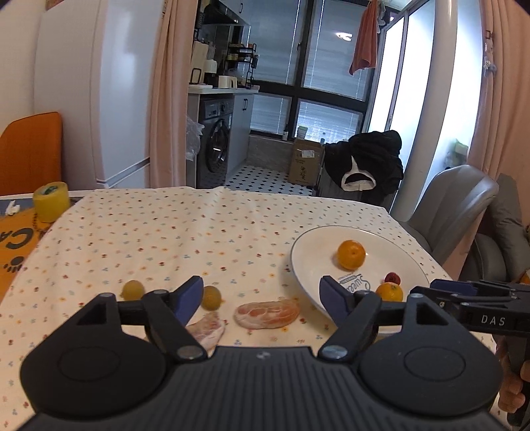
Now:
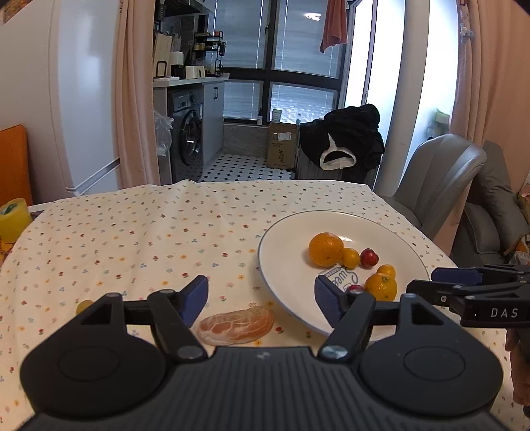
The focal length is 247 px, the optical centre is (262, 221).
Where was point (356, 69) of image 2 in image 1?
[382, 93]
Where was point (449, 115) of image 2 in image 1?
[467, 146]
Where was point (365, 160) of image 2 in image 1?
[384, 184]
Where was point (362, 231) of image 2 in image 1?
[377, 247]
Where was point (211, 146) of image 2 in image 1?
[236, 156]
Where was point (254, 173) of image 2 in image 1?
[275, 187]
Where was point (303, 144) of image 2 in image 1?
[326, 163]
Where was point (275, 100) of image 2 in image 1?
[301, 117]
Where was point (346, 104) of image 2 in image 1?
[370, 128]
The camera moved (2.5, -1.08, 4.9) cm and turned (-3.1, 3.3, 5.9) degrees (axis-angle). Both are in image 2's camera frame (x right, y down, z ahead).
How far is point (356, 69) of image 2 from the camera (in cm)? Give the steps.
Same point in image 1: (382, 93)
Lens distortion: too large to triangulate
Depth ≈ 183.7 cm
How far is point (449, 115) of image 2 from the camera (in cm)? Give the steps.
Same point in image 1: (467, 146)
Lens distortion: too large to triangulate
Depth ≈ 93.1 cm
